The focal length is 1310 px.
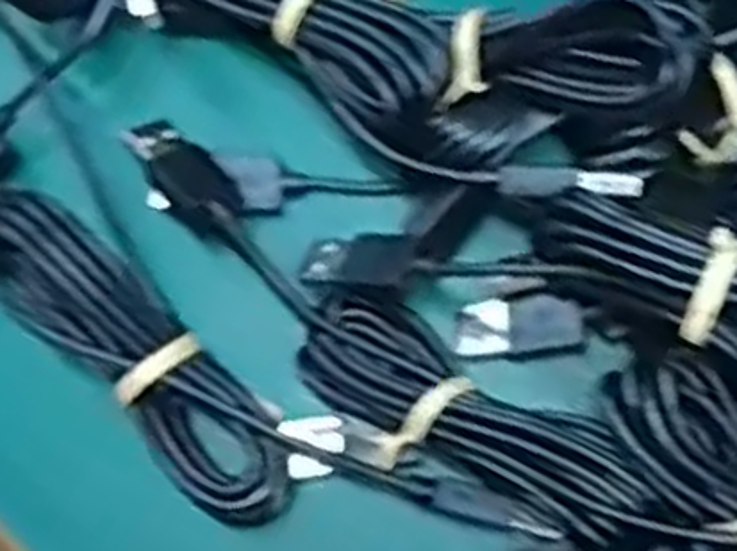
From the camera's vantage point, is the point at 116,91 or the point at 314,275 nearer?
the point at 314,275

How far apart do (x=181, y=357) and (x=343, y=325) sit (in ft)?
0.12

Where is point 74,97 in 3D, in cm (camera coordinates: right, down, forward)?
(-7.2, -4.4, 32.6)

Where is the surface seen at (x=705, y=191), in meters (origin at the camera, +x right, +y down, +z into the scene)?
(0.079, -0.020, 0.303)

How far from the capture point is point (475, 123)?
0.30m

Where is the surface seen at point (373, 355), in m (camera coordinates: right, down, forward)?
(0.001, 0.018, 0.303)

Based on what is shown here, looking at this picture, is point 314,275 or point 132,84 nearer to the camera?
point 314,275

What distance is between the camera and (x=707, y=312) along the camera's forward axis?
0.851 ft

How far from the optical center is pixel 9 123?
31.9cm

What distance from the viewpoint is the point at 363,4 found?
0.967 feet

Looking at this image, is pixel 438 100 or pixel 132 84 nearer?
pixel 438 100

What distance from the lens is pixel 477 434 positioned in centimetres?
28.5

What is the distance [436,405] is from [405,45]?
0.262 feet

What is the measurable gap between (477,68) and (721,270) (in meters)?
0.08

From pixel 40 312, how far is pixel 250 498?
0.07 meters

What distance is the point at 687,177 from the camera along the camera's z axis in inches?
11.94

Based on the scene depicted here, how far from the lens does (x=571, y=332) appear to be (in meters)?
0.30

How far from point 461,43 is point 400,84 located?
0.067 feet

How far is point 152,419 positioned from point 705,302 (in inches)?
4.95

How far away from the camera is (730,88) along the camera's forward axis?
0.30 m

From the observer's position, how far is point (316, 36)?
0.29 m
